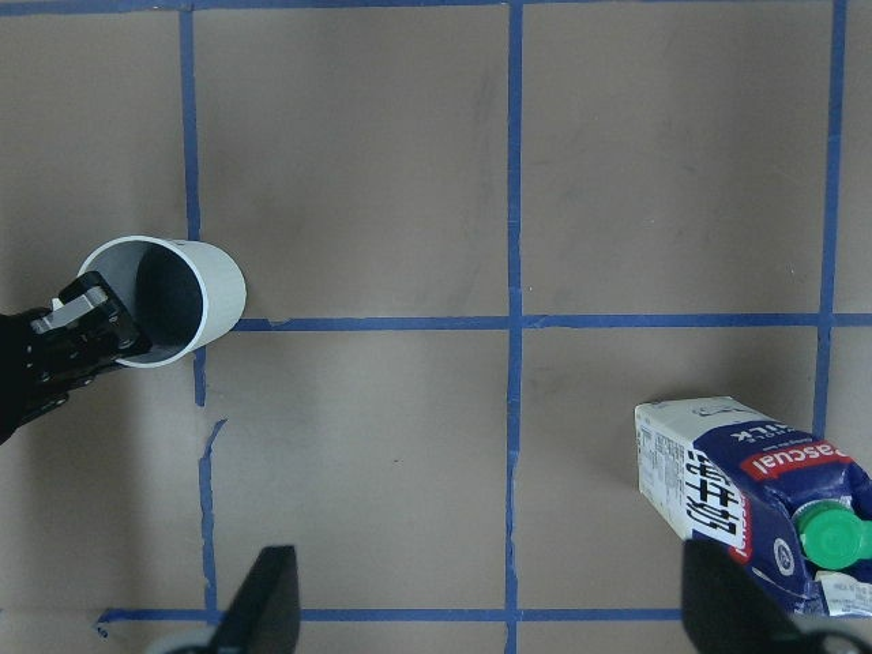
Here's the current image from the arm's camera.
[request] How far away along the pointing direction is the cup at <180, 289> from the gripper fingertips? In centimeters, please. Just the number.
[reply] 33.5
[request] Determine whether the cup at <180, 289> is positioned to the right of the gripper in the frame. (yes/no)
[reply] no
